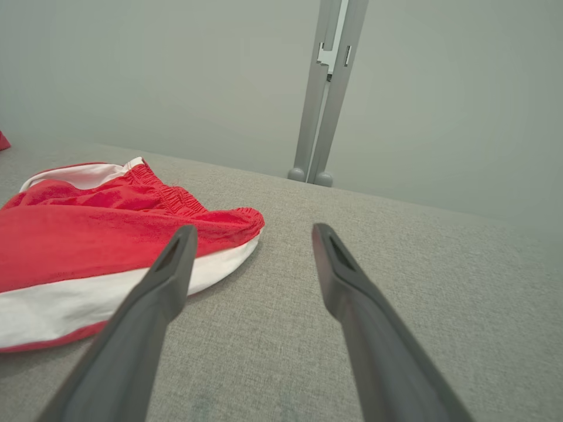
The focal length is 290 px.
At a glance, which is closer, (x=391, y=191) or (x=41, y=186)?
(x=41, y=186)

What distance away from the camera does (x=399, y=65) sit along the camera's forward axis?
547mm

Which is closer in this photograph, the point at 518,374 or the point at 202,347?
the point at 202,347

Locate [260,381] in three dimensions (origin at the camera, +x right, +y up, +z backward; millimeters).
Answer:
(-13, -106, -179)

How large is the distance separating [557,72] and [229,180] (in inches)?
22.37

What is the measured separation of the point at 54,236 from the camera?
18.5 cm

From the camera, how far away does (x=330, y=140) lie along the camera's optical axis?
649 millimetres

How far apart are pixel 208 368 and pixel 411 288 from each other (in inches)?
7.13

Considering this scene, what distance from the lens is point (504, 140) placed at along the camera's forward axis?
0.584 meters

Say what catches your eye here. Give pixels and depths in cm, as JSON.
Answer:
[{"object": "grey metal post", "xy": [322, 99], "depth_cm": 60.5}]

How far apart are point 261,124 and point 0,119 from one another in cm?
83.1

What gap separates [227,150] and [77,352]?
0.580m

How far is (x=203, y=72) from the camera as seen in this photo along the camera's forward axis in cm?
60.4

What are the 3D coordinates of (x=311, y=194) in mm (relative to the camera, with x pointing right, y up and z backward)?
(38, 21, -376)

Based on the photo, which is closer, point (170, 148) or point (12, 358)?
point (12, 358)

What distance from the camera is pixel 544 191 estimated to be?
0.621 metres

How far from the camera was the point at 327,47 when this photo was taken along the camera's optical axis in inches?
21.64

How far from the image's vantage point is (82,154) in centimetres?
38.0
